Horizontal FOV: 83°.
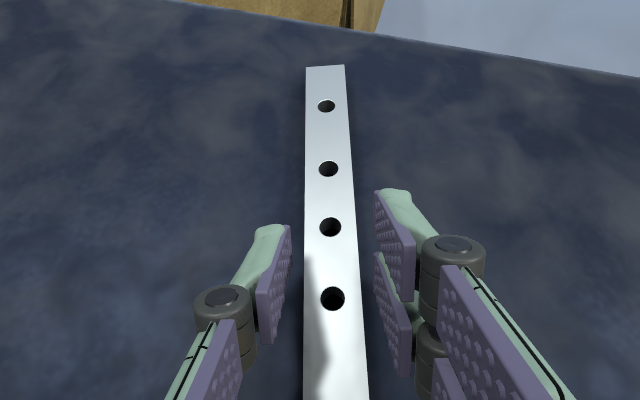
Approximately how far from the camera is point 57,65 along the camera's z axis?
0.233 m

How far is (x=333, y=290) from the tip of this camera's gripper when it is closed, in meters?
0.031

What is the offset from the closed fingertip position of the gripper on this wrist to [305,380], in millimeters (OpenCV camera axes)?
(-10, 43, 5)

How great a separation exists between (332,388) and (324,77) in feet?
0.548

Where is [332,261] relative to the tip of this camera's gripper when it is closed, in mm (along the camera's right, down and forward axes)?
(1, 3, 29)

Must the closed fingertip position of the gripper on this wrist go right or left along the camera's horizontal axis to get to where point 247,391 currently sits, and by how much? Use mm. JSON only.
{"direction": "left", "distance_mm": 34}

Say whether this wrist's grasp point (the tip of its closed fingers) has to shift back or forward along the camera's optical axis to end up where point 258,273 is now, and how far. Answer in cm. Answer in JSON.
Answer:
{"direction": "back", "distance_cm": 2.2}

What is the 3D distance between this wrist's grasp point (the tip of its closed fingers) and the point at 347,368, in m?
0.040

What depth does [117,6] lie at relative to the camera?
26.7 centimetres

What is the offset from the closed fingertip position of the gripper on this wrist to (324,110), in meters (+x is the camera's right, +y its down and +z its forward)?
(-0.002, -0.077, 0.087)

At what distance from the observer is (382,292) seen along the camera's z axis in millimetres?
125

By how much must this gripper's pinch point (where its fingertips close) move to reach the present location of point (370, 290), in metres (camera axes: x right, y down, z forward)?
(0.019, 0.019, 0.040)

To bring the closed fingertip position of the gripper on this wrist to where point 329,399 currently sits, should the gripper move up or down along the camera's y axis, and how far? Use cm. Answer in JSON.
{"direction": "down", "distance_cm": 4.8}

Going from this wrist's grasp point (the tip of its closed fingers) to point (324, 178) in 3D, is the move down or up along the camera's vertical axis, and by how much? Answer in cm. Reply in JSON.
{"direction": "up", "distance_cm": 3.4}

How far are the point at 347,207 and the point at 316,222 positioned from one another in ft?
0.054

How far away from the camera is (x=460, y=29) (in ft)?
4.191

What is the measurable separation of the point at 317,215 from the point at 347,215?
0.55 inches

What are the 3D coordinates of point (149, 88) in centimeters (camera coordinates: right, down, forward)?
(-10.7, -7.0, 22.6)

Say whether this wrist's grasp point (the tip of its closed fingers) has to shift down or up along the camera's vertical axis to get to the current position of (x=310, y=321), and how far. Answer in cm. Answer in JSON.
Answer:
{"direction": "down", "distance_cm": 2.5}

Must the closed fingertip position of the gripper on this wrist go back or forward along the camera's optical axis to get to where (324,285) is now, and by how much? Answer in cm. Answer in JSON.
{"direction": "forward", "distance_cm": 2.3}
